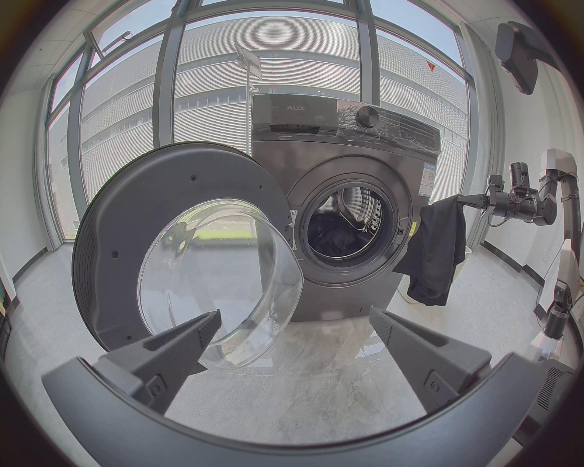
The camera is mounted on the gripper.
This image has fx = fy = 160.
**Depth estimate for pixel (365, 280), please.**
Somewhere near 0.573 meters.

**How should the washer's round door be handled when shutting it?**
Swing it gently on its hinge, making sure no fabric is caught in the opening, and press until it latches.

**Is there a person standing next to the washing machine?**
No, nobody is there.

**Which one is closer to the lens, pixel (164, 261) or pixel (429, 167), in this image?**
That's pixel (164, 261).

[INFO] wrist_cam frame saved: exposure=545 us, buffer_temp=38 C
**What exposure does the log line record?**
The log line records an exposure of 545 us.

**Which of the door seen at (183, 243) or pixel (255, 166) is the shorter distance from the camera?**
The nearer one is the door seen at (183, 243).

**What's the distance to pixel (381, 164) from the camera position?**
0.390 meters.

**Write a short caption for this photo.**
A robot arm holds dark fabric beside a front-loading washing machine in a bright room with large windows.

